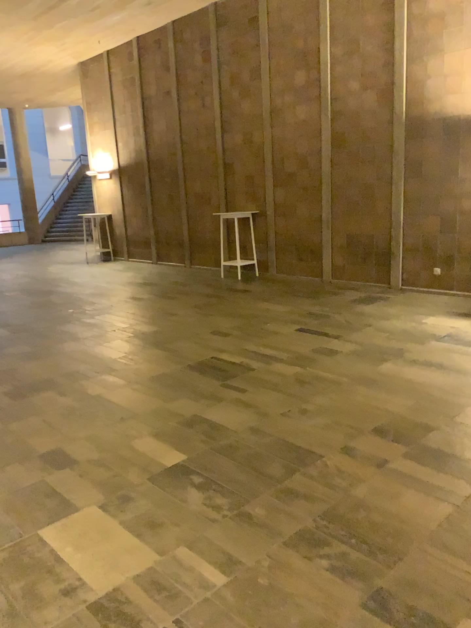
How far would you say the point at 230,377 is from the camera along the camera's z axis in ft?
14.4

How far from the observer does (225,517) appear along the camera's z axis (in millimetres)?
2492

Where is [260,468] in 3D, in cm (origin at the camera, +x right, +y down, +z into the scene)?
(14, 91, 292)

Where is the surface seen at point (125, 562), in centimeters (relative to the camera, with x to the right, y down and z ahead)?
(-47, 109, 222)

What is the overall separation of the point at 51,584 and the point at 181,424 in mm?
1506

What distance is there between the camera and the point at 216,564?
7.17 ft

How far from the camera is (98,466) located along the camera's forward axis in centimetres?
303

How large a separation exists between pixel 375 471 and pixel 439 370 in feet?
5.85

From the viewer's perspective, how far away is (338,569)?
2.12 meters

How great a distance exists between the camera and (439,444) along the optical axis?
3104 millimetres

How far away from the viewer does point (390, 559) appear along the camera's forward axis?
217cm

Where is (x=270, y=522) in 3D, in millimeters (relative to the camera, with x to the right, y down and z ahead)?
(166, 1008, 2438)

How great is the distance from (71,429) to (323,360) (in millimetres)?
2249

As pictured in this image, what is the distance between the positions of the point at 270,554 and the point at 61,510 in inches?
43.1

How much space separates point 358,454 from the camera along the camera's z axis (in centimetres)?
303

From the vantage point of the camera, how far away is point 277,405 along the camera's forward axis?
3797 millimetres

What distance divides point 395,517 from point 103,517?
139 cm
